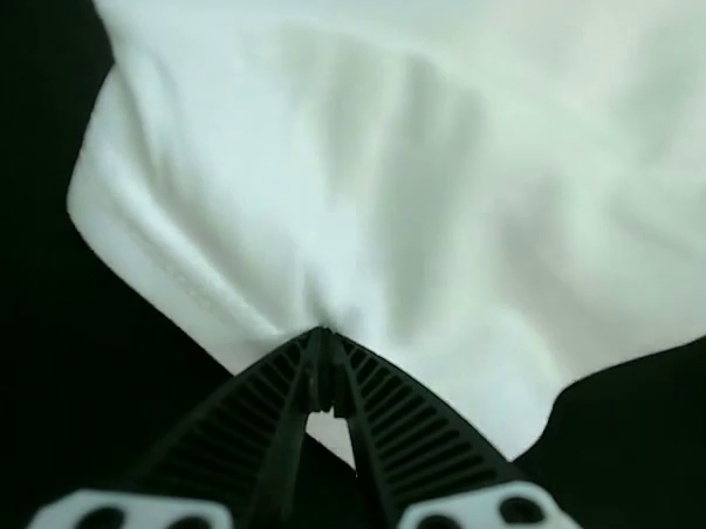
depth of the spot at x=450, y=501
3.1 in

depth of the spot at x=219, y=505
3.3 in

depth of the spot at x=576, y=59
5.4 in

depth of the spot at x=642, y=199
5.5 in

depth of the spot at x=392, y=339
5.7 in

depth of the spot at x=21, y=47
4.6 in

